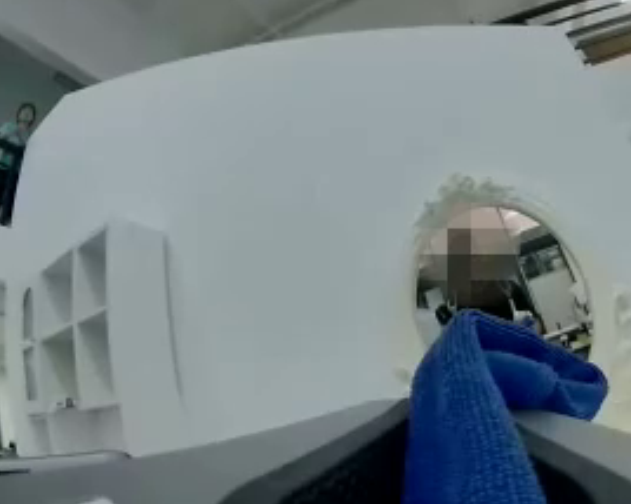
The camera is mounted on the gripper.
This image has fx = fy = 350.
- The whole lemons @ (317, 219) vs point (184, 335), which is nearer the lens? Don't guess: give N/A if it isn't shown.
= N/A
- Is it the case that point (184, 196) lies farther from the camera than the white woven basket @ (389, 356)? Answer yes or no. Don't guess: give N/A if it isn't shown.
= N/A
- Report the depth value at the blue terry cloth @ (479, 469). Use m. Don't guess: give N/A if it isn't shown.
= 0.05
